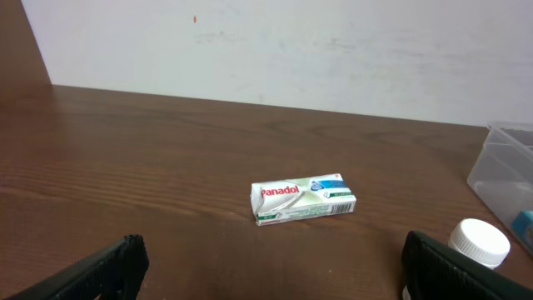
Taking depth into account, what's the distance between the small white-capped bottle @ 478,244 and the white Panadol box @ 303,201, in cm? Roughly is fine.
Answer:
17 cm
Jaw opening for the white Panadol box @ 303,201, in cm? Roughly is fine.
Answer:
5 cm
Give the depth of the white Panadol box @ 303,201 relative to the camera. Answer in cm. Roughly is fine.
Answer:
32 cm
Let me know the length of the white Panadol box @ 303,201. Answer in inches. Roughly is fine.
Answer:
5 in
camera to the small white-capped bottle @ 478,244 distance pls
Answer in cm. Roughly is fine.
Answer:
17 cm
